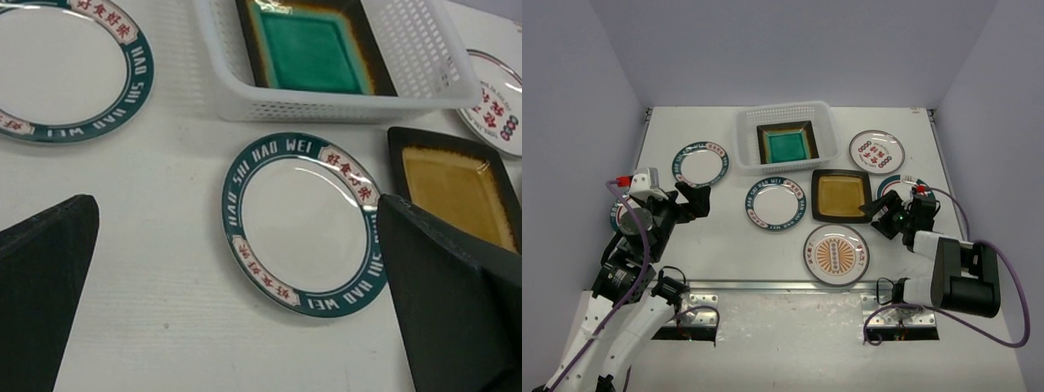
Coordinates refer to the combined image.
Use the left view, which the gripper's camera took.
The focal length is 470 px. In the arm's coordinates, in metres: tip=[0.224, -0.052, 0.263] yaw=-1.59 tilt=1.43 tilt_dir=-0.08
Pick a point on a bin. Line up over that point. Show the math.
Bin: at (311, 105)
Where the gripper would land: (120, 336)
Offset right in the picture ≈ 0.154 m
Offset up in the picture ≈ 0.223 m
Picture right, in the arm's axes = (cos(yaw), sin(yaw)) = (cos(-1.59), sin(-1.59)) = (-0.019, -1.000)
Picture up, in the arm's axes = (-sin(yaw), cos(yaw)) = (1.000, -0.019)
Move = offset right * picture right + offset up * picture up = 0.154 * (-0.019, -1.000) + 0.223 * (1.000, -0.019) = (0.220, -0.158) m
Target = tip + move = (0.224, -0.052) + (0.220, -0.158) = (0.444, -0.210) m
Distance to move = sqrt(0.220^2 + (-0.158)^2) = 0.271 m
Lined up already (within 0.02 m)? 0.271 >= 0.02, so no
